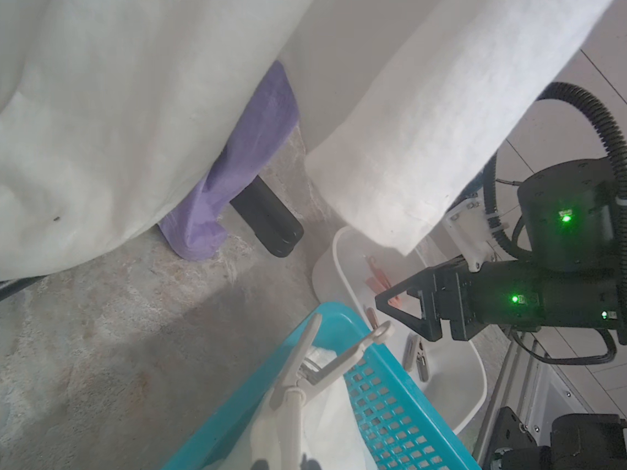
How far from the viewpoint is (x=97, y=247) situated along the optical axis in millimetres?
230

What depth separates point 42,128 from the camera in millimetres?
206

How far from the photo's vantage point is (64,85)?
192 mm

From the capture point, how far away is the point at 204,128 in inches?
7.44

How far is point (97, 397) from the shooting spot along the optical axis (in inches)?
10.48

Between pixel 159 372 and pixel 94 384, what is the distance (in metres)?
0.05

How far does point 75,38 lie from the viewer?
6.95 inches

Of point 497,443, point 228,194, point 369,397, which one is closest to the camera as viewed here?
point 369,397

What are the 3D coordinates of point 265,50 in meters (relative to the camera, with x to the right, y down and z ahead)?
(-0.023, -0.076, 0.168)

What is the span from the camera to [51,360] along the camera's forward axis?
261 millimetres

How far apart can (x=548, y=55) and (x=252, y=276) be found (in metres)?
0.34

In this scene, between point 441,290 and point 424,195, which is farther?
point 441,290

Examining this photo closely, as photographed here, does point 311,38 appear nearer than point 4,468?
Yes

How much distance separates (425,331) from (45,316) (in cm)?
32.9

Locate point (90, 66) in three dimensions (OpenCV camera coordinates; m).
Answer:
(-0.113, -0.079, 0.183)

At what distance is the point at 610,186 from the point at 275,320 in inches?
11.73

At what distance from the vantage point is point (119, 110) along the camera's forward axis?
191 mm

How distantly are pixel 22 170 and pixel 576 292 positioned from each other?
1.229ft

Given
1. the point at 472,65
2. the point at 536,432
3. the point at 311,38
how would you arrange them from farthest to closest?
the point at 536,432 → the point at 311,38 → the point at 472,65

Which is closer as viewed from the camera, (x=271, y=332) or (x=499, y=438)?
(x=271, y=332)

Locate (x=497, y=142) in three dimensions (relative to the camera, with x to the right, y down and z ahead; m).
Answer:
(0.062, -0.029, 0.134)

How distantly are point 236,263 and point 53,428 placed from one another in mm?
214

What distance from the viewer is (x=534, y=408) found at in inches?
23.75
